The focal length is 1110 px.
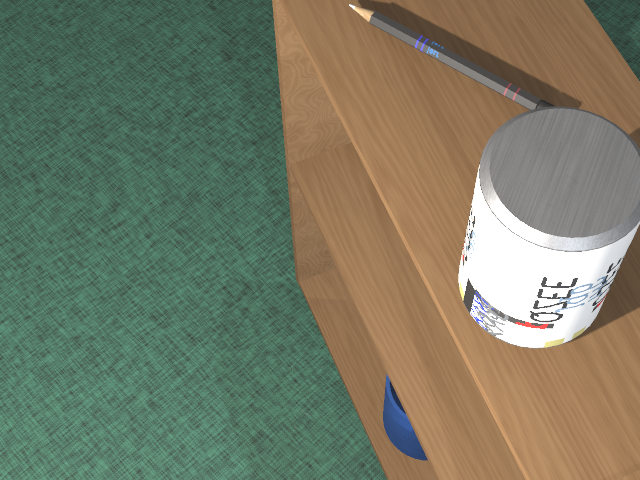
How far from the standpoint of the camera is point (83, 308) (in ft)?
3.35

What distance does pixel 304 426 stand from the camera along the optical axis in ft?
3.16

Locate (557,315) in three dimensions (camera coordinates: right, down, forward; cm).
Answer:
(11.1, 3.5, 52.0)

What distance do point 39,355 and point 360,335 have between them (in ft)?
0.95

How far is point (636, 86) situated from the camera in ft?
2.08

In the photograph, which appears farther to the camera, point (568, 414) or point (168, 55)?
point (168, 55)

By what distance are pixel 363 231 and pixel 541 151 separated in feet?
1.13

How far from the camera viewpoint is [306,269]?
1.01 m

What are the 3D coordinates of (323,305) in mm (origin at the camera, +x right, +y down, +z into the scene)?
(3, 60, 1011)

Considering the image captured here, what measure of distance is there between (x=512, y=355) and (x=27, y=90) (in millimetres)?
741

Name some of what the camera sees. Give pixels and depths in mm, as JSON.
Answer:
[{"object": "pencil", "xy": [452, 59], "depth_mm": 637}]

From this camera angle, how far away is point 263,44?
1.17 meters

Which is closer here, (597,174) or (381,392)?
(597,174)

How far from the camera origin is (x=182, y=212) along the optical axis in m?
1.07

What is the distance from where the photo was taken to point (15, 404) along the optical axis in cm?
97.8

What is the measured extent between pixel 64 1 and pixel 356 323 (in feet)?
1.63

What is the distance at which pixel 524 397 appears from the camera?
545mm

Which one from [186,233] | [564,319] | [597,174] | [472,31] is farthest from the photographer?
[186,233]
